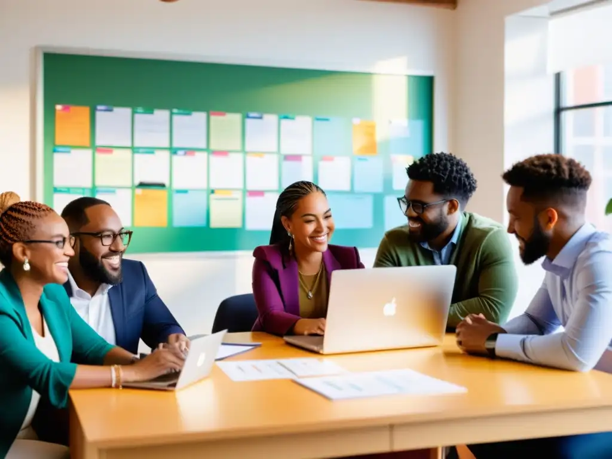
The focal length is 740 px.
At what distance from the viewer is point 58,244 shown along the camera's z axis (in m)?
1.95

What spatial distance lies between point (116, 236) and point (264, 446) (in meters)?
1.22

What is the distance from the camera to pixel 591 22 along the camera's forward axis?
13.6ft

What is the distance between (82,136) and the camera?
4004mm

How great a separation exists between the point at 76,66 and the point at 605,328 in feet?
10.2

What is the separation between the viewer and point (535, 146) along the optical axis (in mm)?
4418

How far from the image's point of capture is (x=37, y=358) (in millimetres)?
1779

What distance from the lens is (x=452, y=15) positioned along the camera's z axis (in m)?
4.77

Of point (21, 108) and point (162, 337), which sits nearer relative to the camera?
point (162, 337)

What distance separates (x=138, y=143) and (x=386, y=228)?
1585mm

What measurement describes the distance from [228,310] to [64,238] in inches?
42.6

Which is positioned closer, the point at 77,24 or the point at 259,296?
the point at 259,296

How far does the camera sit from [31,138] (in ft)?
12.9

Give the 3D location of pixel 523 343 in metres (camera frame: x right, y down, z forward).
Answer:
(0.62, 0.32, 2.10)

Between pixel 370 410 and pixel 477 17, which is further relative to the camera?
pixel 477 17

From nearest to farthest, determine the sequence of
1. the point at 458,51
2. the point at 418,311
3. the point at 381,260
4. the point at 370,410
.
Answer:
the point at 370,410 < the point at 418,311 < the point at 381,260 < the point at 458,51

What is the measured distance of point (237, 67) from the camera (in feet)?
14.0

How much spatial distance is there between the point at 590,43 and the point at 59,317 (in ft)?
11.0

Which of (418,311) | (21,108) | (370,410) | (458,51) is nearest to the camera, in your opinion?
(370,410)

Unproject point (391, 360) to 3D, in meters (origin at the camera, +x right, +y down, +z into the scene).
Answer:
(0.25, 0.38, 2.16)

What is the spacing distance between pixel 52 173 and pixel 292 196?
1.74 m

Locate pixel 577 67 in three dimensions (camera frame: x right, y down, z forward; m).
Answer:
(1.57, -0.94, 4.27)

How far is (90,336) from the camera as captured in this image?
7.16 ft
